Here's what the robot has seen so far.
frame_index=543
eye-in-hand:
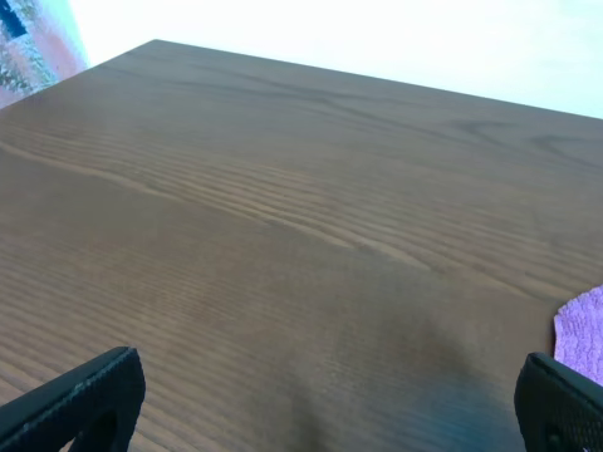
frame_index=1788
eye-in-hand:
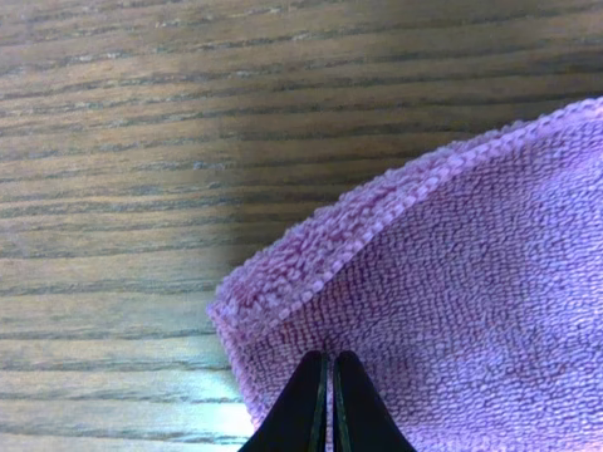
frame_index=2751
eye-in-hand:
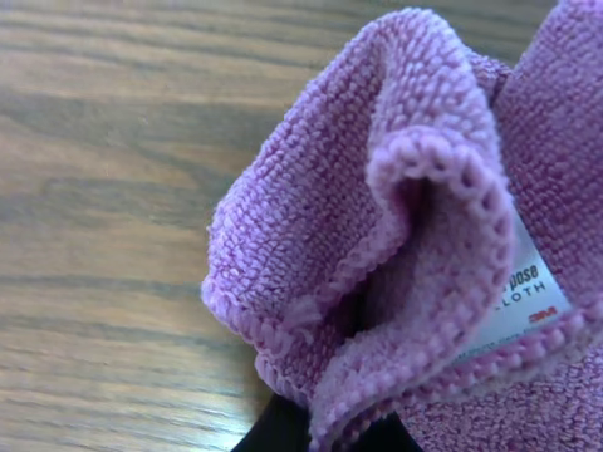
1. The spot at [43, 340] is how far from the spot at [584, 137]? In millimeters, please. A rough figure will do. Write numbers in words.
One hundred sixty-six millimetres.
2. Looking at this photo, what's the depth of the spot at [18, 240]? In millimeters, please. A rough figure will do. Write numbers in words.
One hundred forty-six millimetres.
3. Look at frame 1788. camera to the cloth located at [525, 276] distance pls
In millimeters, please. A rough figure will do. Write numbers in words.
Eighty-six millimetres.
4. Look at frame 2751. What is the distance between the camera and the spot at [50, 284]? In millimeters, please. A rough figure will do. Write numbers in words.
One hundred forty-two millimetres.
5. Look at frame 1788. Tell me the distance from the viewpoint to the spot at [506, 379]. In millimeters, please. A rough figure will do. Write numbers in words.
Eighty-seven millimetres.
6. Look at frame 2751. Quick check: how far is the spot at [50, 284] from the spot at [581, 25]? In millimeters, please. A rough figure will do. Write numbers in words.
One hundred sixty-seven millimetres.
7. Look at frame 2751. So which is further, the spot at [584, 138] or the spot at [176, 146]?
The spot at [176, 146].
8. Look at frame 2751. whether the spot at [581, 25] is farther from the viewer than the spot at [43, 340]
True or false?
False.
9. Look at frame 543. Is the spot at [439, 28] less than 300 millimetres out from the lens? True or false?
False.
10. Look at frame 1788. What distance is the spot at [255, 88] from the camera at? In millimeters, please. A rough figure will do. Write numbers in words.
Ninety-nine millimetres.
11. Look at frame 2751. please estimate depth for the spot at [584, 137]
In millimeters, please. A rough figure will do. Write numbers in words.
Eighty-one millimetres.
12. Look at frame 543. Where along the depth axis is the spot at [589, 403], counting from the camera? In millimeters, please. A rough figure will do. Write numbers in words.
Sixty-seven millimetres.
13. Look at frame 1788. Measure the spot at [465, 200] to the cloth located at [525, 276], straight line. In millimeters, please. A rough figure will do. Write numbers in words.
Twenty-one millimetres.
